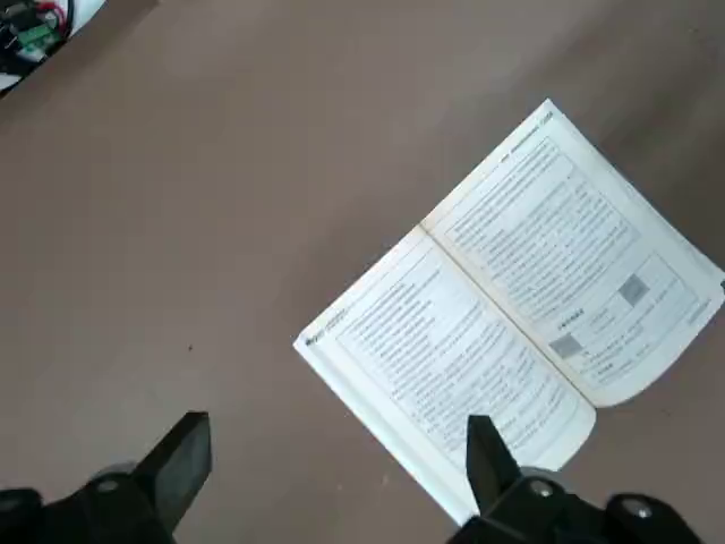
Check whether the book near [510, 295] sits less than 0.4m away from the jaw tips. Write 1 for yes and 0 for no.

1

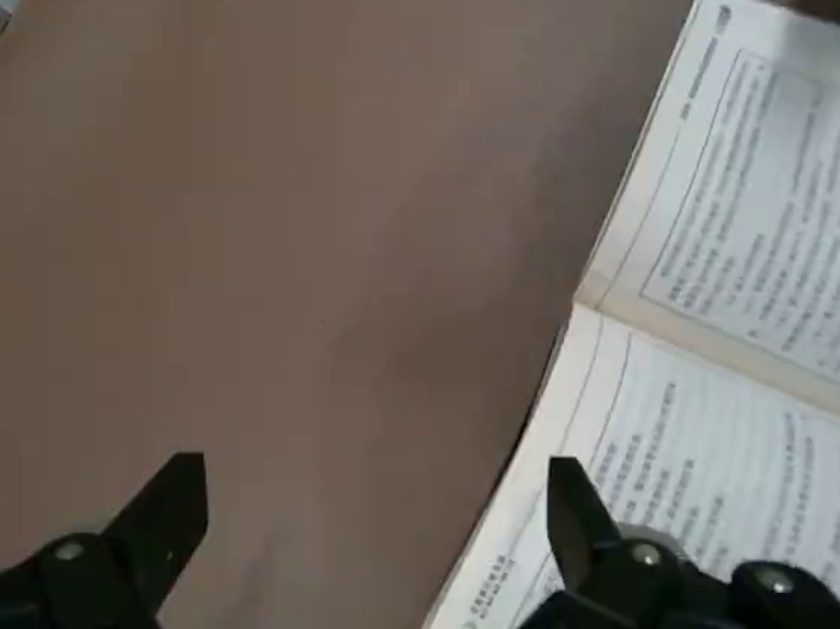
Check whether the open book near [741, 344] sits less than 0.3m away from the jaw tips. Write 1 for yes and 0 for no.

1

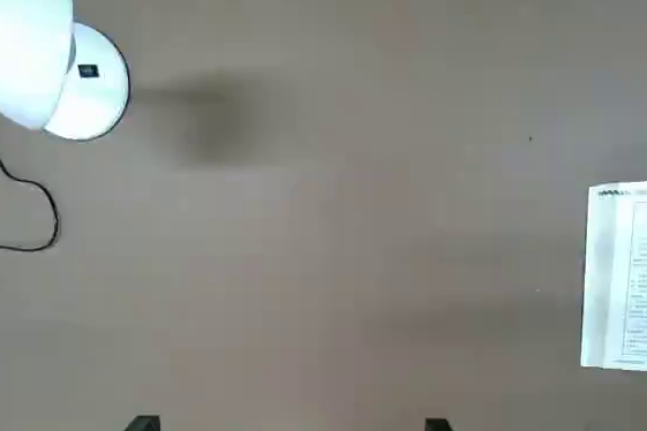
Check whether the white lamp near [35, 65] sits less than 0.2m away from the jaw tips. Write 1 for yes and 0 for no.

0

